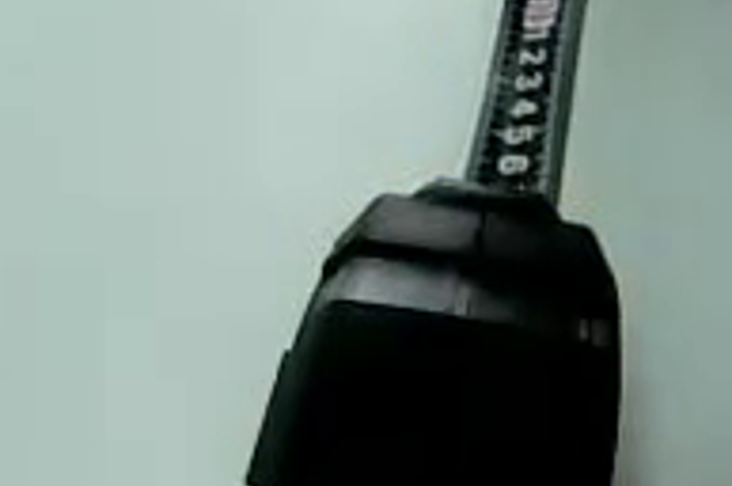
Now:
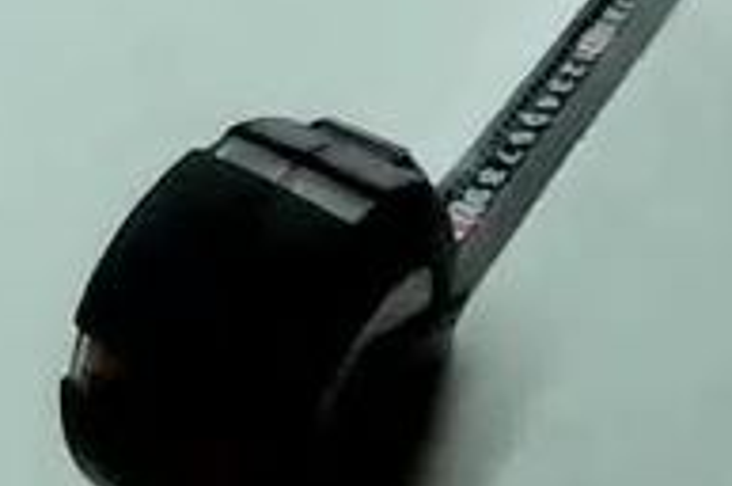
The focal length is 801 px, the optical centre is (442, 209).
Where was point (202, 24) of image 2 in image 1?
[102, 53]
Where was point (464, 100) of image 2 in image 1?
[431, 64]
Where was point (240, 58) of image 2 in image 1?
[163, 83]
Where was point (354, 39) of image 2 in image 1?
[282, 25]
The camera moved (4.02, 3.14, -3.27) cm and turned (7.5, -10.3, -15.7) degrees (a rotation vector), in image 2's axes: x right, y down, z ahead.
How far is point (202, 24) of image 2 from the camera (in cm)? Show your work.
Match in image 1: (102, 53)
Lens distortion: too large to triangulate
Depth: about 29.5 cm
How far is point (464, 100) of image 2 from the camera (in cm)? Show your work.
Match in image 1: (431, 64)
Lens distortion: small
Without the rotation = (431, 64) rotated by (-7.5, 10.3, 15.7) degrees = (599, 190)
Disparity in x = 599 - 464 = 135 px
Pixels from centre = 599 - 442 = 157 px
Depth = (focal length * move right - pixels from centre * move ahead) / disparity = (801 * 4.02 - 157 * (-3.27)) / 135 = (3220.02 - (-513.39)) / 135 = 3733.41 / 135 = 27.7 cm
